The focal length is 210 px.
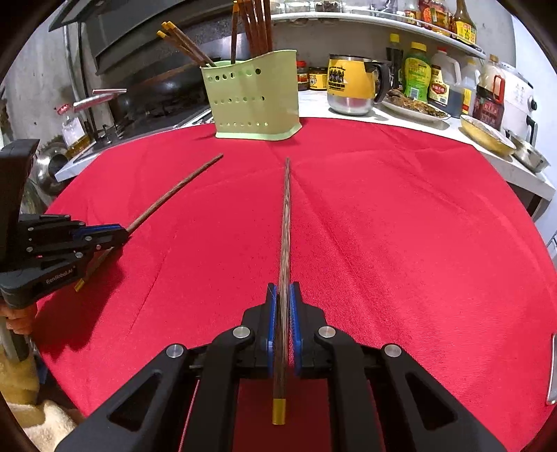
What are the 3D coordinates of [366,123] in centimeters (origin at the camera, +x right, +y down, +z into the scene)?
(15.7, -21.0, 33.2)

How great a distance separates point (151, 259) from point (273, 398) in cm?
14.8

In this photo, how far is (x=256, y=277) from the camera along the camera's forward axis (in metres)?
0.145

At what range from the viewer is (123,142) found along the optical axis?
1.541 ft

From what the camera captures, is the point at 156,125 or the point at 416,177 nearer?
the point at 416,177

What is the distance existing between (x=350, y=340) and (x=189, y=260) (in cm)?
13.4

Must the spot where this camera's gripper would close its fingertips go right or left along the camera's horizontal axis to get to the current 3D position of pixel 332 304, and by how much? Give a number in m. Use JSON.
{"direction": "right", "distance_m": 0.031}

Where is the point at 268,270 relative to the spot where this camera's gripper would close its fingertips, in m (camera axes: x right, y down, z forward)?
(-0.010, -0.013, 0.019)

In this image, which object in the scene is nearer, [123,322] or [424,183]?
[123,322]

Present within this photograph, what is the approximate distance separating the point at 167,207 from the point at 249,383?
19.4 cm

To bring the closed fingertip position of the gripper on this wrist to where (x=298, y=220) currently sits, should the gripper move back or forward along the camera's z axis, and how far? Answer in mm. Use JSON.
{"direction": "forward", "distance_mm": 49}

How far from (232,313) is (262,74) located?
0.279 m

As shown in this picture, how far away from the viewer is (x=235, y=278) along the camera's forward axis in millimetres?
146

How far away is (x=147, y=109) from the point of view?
0.540 m

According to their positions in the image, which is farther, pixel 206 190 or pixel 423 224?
pixel 206 190

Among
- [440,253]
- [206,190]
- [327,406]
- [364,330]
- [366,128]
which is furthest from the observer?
[366,128]

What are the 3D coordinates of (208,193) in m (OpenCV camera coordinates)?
(-0.077, -0.047, 0.218)

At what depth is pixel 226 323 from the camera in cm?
12.4

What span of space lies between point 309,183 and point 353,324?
145 millimetres

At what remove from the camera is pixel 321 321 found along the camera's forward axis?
85 mm

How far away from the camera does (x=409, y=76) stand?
1.554 ft

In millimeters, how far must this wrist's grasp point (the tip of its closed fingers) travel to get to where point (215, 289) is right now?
48

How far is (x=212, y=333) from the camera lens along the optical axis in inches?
4.70

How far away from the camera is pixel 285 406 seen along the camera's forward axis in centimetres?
8.8

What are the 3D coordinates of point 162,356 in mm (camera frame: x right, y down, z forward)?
(-41, 42, 58)

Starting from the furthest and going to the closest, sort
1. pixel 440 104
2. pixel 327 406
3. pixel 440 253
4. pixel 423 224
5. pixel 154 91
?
pixel 440 104 > pixel 154 91 > pixel 423 224 > pixel 440 253 > pixel 327 406

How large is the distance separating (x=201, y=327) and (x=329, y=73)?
0.467 meters
